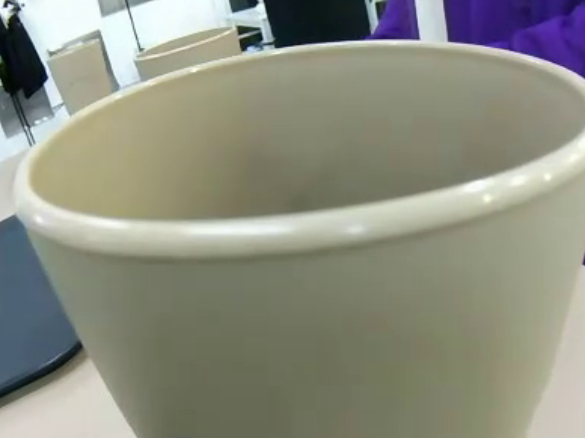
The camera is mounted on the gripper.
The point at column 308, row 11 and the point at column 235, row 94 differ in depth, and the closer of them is the point at column 235, row 94.
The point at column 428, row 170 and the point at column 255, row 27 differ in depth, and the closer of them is the point at column 428, row 170.
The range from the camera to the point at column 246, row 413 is 5.7 cm.
